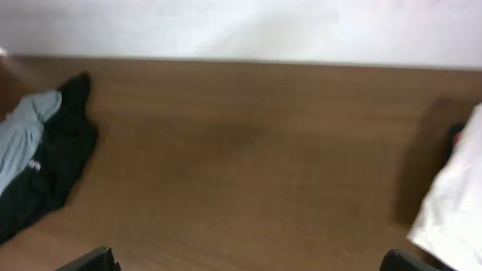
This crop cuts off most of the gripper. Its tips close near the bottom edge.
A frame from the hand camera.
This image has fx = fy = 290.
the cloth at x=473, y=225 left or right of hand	right
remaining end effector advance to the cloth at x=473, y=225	17 cm
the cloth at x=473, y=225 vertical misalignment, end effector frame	down by 12 cm
